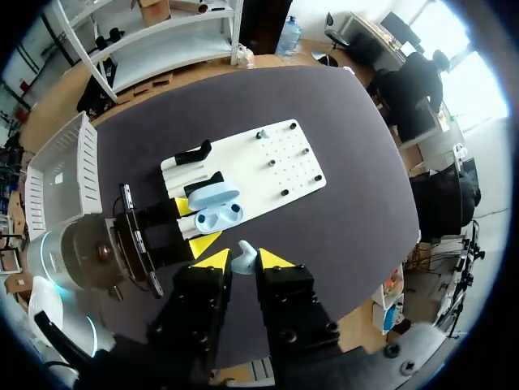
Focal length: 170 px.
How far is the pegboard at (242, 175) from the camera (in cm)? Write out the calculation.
Real size ≈ 15.9 cm
Edges: (228, 137), (258, 215)
Size in the image = √((258 − 228)² + (215 − 137)²) = 84 px
Depth = focal length × real size / size in the image = 170 × 15.9 / 84 = 32.2 cm
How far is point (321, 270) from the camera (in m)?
0.306
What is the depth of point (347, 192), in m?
0.343
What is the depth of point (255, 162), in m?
0.319
